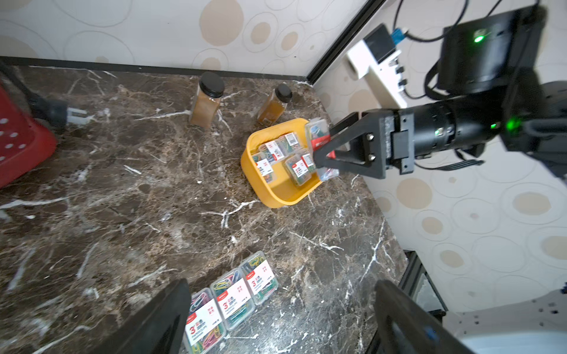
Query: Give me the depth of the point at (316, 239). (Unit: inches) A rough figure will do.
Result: The distance between the lens and the point at (316, 239) is 19 in.
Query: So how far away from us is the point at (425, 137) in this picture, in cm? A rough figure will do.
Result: The point at (425, 137) lies at roughly 22 cm from the camera.
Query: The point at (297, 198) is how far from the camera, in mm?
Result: The z-distance from the camera to the point at (297, 198) is 421 mm.
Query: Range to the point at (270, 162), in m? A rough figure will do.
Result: From the lens, the point at (270, 162) is about 0.46 m away.
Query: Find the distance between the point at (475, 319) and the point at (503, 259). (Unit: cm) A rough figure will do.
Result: The direct distance between the point at (475, 319) and the point at (503, 259) works out to 32 cm.
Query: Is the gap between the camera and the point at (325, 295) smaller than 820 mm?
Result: yes
